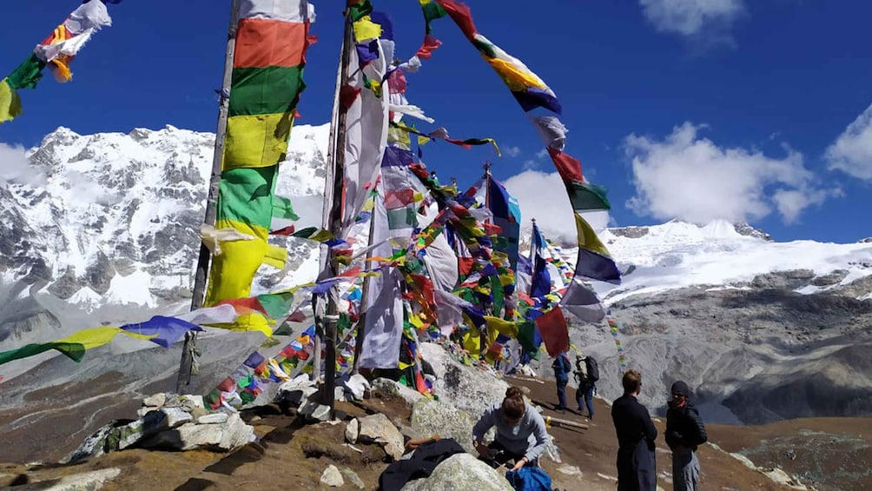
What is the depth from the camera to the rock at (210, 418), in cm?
592.8
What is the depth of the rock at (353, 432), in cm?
694.1
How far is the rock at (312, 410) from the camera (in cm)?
713.7
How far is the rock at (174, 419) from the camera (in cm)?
566.0
